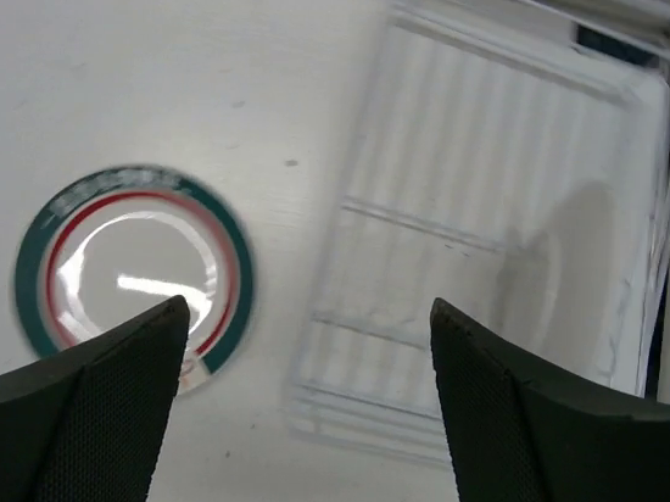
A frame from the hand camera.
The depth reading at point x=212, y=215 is 42.1cm.
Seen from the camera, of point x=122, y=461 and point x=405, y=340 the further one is point x=405, y=340.
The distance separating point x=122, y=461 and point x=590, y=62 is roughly 57.5cm.
